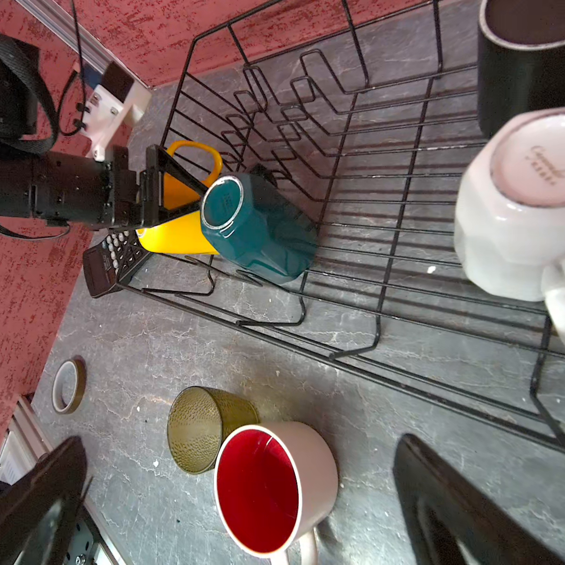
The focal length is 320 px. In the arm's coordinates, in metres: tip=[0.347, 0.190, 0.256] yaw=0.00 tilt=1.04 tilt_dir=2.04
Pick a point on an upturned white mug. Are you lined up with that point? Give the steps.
Upturned white mug: at (552, 196)
Spot straight below the gripper: (403, 432)
Error right in the picture: about 0.110 m
Error up in the picture: about 0.098 m
Picture right, in the arm's axes = (cos(yaw), sin(yaw)) = (cos(0.00), sin(0.00)) = (1.000, 0.000)
Picture up, in the arm's axes = (-sin(yaw), cos(yaw)) = (0.000, 1.000)
Move = error right * picture right + error up * picture up = 0.110 * (1.000, 0.000) + 0.098 * (0.000, 1.000) = (0.110, 0.098) m
Goal = tip + move = (0.347, 0.190) + (0.110, 0.098) = (0.457, 0.288) m
Length of the move = sqrt(0.110^2 + 0.098^2) = 0.147 m
Lined up (within 0.02 m)? 0.147 >= 0.02, so no
